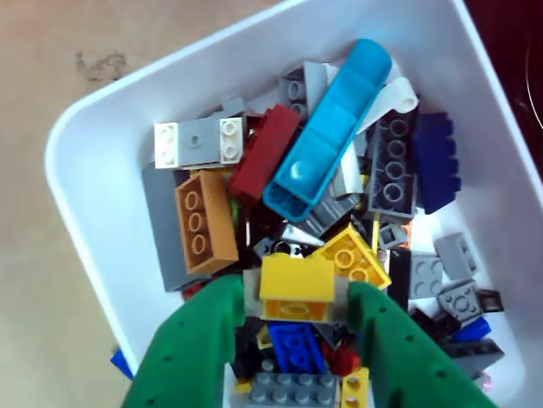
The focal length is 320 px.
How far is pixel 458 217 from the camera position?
0.170 metres

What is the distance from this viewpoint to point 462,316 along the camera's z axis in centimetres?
16.5

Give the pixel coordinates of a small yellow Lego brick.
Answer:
(296,286)

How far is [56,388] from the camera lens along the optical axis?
7.33 inches

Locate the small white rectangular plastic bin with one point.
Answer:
[87,138]

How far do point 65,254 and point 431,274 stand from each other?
201 millimetres

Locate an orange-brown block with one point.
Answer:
(203,221)

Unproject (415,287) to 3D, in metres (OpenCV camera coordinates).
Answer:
(0.075, 0.043, 0.168)

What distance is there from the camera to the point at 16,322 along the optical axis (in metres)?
0.188

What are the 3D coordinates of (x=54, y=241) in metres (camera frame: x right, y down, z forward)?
(-0.124, 0.021, 0.185)

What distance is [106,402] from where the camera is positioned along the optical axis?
185mm

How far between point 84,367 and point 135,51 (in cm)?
18.1

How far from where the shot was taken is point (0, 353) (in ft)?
0.620

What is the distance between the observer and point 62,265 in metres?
0.185

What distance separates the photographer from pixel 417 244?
172 mm
